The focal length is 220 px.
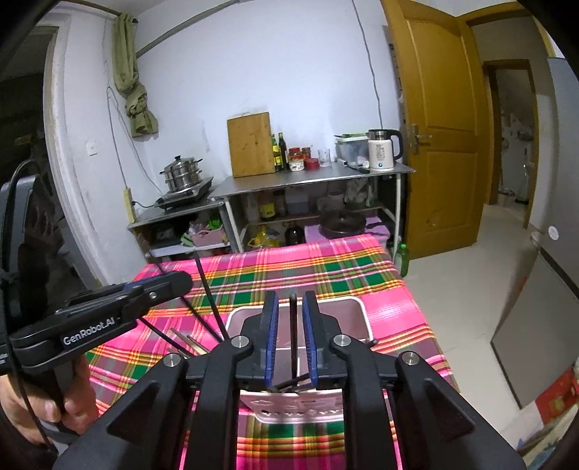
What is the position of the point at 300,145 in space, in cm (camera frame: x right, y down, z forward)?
(9.0, -69.5, 148.6)

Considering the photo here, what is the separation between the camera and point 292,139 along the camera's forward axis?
1.467 meters

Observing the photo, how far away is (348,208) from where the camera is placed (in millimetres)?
1517

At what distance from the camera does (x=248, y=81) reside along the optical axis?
1259 millimetres

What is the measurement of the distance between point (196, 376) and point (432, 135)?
5.131ft

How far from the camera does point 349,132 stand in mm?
1427

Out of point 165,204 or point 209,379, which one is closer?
point 209,379

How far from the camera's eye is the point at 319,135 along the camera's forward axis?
144.7 centimetres

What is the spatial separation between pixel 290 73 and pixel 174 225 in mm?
1369

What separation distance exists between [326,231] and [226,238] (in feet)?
2.030

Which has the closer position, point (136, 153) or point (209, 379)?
point (209, 379)

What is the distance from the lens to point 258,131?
138.8cm

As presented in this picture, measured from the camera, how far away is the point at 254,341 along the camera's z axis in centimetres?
8.6

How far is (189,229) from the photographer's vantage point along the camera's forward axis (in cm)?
133.9

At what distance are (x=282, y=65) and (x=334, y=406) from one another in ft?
5.765

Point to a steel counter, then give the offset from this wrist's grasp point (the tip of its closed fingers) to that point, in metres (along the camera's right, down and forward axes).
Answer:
(311,179), offset (0.127, -0.386, 1.056)

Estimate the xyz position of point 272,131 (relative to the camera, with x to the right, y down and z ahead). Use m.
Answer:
(-0.114, -0.796, 1.440)

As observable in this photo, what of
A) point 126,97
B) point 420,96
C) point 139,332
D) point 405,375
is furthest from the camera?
point 126,97
